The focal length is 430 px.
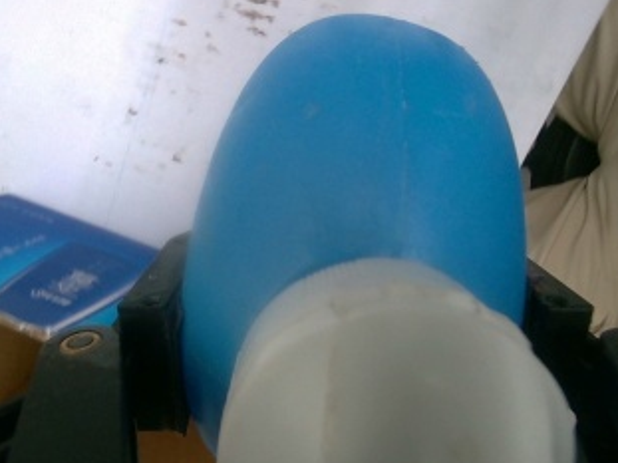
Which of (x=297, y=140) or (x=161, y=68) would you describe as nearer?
(x=297, y=140)

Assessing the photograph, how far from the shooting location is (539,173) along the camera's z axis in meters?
0.516

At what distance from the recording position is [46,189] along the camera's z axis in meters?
0.358

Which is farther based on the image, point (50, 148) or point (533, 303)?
point (50, 148)

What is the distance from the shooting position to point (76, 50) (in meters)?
0.329

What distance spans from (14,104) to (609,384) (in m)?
0.415

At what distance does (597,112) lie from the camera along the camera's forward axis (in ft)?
1.540

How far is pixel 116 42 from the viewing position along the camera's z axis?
32.7 centimetres

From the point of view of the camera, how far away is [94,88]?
1.103 ft

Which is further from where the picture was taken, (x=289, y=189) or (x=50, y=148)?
(x=50, y=148)

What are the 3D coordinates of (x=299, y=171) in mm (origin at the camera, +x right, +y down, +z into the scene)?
(-2, -11, 77)

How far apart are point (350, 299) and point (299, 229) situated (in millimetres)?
18

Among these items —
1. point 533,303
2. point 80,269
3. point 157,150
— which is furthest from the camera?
point 157,150

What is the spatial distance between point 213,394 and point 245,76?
300mm

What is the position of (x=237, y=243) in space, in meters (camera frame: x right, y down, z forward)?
(-0.013, 0.002, 0.078)

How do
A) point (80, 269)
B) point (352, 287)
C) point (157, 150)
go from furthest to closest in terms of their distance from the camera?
1. point (157, 150)
2. point (80, 269)
3. point (352, 287)

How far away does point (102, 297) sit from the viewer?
26.1 centimetres

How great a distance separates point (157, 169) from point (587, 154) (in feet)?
1.547

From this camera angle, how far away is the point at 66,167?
0.353 m

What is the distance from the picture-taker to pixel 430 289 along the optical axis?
0.062 m

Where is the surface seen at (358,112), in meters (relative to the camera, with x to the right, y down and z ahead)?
(0.009, -0.022, 0.079)

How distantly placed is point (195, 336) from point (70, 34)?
1.128 ft
